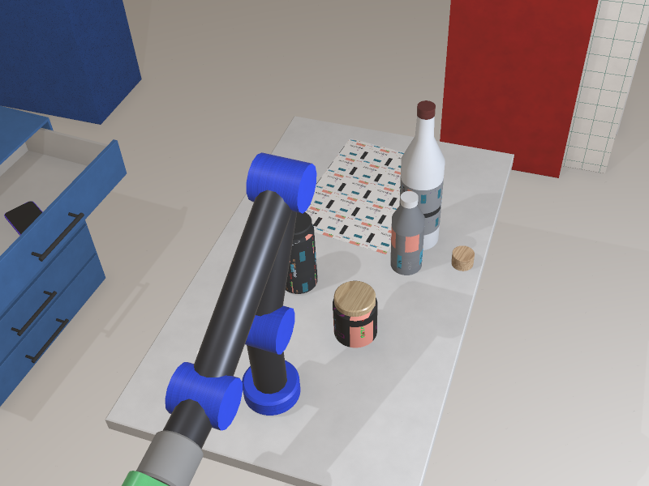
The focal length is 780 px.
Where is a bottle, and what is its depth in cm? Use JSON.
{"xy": [425, 172], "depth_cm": 133.0}
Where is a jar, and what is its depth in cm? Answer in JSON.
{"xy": [354, 314], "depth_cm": 124.6}
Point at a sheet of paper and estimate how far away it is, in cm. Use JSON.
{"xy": [358, 196], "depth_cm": 157.9}
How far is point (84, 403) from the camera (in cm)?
210.0
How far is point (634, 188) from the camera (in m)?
2.62
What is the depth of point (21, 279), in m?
1.73
